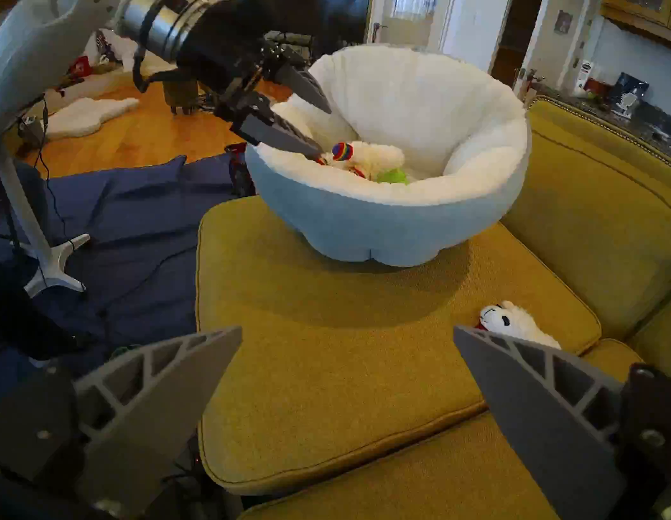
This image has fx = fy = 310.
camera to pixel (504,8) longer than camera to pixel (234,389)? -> yes
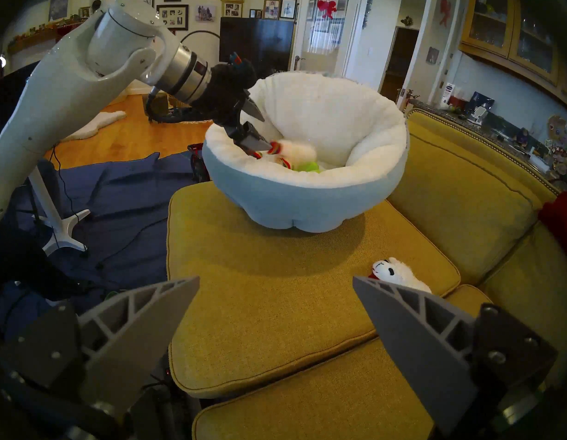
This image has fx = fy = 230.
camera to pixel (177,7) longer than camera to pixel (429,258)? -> yes
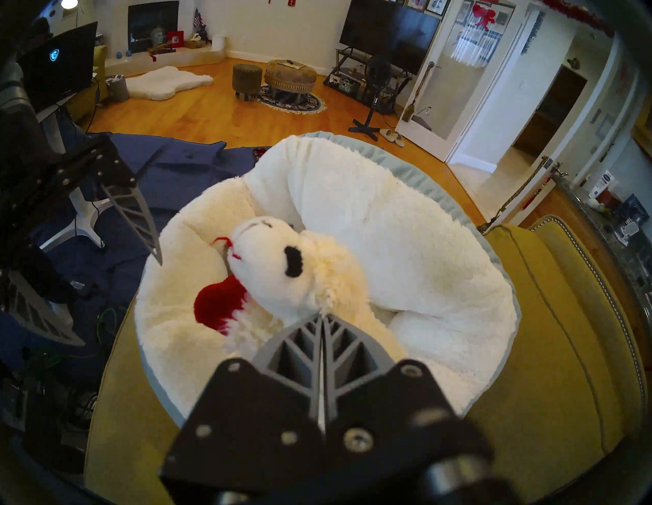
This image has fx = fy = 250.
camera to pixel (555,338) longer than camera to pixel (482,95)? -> no
